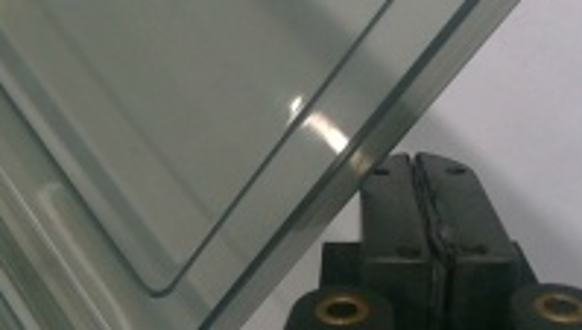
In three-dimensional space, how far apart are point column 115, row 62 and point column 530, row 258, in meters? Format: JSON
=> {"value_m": 0.113}
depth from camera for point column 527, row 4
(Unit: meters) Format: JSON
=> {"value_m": 0.155}
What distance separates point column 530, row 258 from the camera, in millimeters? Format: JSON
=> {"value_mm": 135}
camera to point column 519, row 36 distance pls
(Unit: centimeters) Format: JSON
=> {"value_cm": 15.3}
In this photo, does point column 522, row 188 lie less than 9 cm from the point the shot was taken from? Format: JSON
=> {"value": false}
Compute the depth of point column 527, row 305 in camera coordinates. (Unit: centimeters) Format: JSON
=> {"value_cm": 6.8}
